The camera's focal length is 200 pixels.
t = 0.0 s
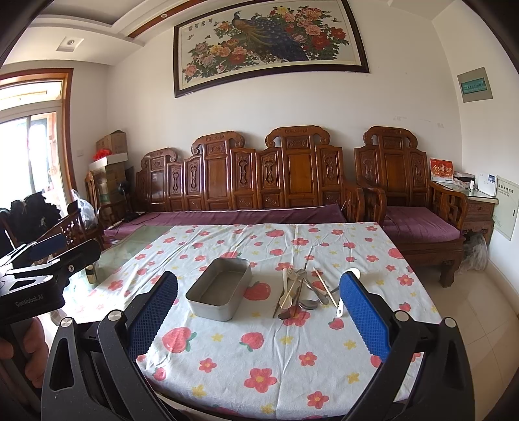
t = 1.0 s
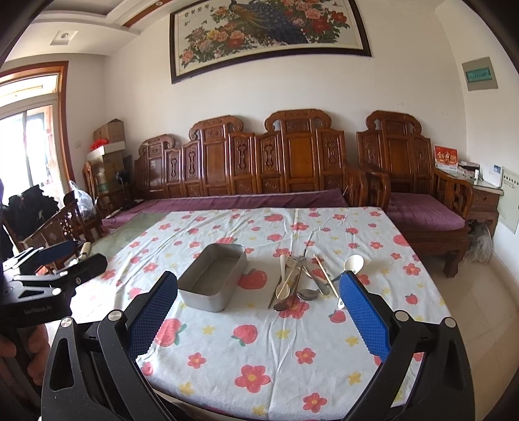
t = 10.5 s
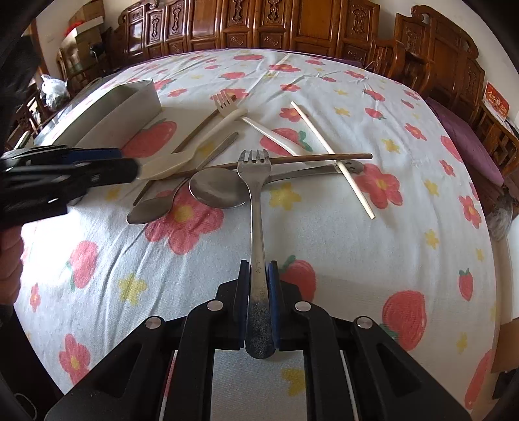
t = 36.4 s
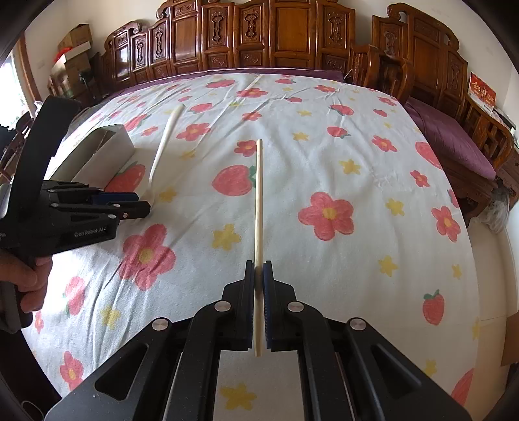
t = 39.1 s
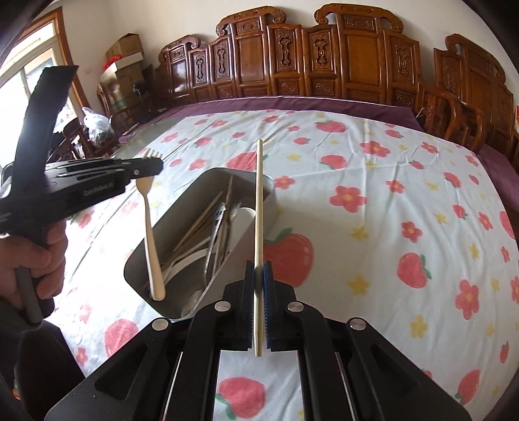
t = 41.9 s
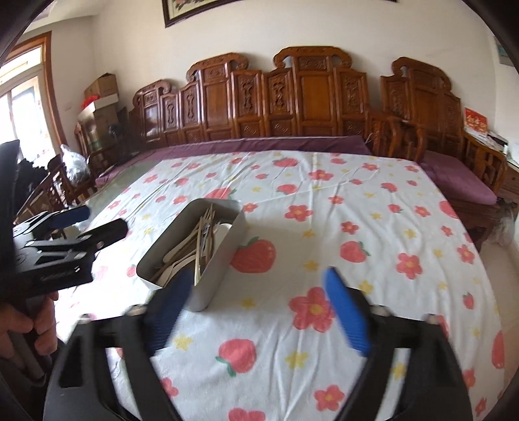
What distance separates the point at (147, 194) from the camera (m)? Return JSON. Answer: {"value_m": 0.59}
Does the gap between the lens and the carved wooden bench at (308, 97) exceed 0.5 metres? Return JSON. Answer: {"value": true}
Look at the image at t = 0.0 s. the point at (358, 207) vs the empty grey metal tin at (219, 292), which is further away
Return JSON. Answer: {"value": "point at (358, 207)"}
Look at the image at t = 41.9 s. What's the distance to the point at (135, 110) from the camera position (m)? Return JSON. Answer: {"value_m": 1.48}
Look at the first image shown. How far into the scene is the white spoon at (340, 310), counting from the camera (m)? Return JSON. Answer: {"value_m": 0.41}
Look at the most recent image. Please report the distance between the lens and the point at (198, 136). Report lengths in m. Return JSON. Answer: {"value_m": 1.43}
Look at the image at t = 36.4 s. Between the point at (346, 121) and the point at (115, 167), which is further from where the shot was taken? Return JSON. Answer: {"value": "point at (346, 121)"}
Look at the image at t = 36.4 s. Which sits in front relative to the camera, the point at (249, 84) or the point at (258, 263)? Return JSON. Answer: {"value": "point at (258, 263)"}
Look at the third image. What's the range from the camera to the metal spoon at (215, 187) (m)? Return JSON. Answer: {"value_m": 0.15}
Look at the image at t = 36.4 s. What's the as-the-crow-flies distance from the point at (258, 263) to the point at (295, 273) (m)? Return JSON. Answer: {"value_m": 0.05}
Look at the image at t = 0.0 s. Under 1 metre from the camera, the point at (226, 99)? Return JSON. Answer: {"value": false}
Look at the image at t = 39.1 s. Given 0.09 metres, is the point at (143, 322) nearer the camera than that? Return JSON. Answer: {"value": false}
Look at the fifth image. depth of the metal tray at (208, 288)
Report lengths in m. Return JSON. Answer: {"value_m": 0.17}
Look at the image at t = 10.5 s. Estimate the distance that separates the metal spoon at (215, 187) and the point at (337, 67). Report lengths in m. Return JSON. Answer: {"value_m": 0.48}
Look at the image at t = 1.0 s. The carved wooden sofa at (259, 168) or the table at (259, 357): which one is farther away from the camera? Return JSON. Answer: {"value": "carved wooden sofa"}
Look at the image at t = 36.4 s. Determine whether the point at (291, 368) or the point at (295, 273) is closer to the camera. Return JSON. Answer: {"value": "point at (291, 368)"}
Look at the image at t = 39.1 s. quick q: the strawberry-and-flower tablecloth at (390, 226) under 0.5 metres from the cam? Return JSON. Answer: {"value": true}
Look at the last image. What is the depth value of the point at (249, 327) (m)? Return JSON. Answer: {"value_m": 0.23}
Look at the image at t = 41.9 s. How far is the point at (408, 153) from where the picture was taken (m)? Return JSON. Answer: {"value_m": 0.69}
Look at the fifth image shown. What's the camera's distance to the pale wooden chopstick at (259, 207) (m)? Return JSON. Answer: {"value_m": 0.15}
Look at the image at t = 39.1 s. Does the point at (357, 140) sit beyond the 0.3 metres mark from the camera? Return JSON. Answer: {"value": true}
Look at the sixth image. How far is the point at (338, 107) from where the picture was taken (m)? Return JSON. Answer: {"value_m": 1.05}
